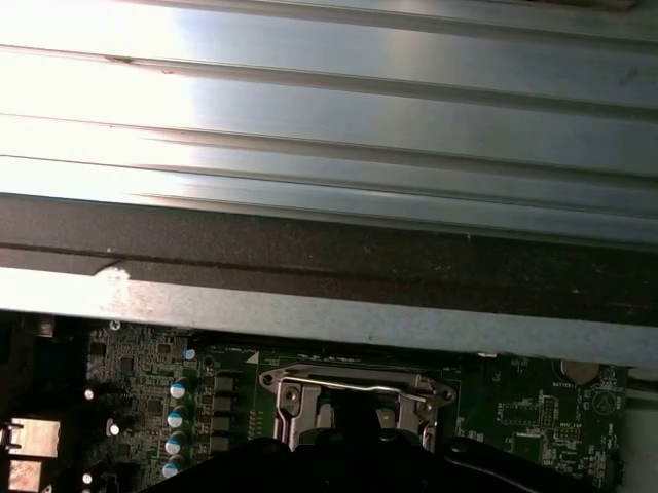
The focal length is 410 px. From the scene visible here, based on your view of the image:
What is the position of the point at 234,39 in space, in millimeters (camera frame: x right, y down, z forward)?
(-55, -123, 234)

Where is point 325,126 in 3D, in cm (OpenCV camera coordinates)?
(-0.2, -7.3, 23.6)

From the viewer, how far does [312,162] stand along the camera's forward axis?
0.789ft

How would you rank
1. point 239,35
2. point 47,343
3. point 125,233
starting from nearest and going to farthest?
point 125,233, point 47,343, point 239,35

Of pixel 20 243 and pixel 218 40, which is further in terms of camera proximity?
pixel 218 40

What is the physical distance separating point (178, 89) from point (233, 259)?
21.2cm

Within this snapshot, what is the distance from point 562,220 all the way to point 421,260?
0.22 metres

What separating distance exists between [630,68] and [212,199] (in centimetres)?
25.6

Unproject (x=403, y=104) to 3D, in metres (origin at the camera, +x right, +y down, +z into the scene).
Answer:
(0.043, -0.085, 0.235)

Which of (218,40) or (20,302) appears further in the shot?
(218,40)

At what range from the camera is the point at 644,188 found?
23.9 cm

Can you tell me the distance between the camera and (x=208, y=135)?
23.9 cm

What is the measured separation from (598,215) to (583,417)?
116 millimetres

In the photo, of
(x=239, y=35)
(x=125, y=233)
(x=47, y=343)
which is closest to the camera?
(x=125, y=233)

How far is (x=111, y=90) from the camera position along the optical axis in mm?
237

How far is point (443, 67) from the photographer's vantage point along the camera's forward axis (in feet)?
0.77

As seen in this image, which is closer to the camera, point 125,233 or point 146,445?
point 125,233

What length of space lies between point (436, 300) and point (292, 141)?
194 mm

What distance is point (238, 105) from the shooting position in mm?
236

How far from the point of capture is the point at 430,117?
23.5 centimetres

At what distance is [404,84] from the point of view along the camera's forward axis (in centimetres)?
23.4

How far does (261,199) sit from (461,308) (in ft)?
0.64

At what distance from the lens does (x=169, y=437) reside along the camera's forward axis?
0.21 meters
